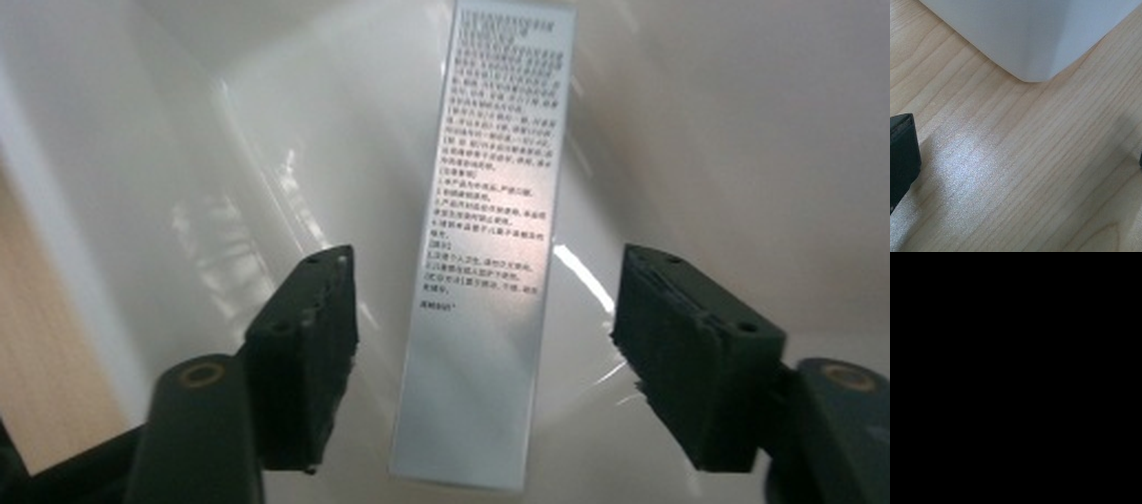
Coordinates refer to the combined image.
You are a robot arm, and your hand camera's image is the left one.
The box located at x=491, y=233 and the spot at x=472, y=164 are 19mm apart.
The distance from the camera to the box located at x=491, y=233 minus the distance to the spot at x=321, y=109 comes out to -105mm.
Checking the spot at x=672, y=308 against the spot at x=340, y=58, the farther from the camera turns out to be the spot at x=340, y=58.
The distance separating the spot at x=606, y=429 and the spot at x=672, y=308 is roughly 149mm.
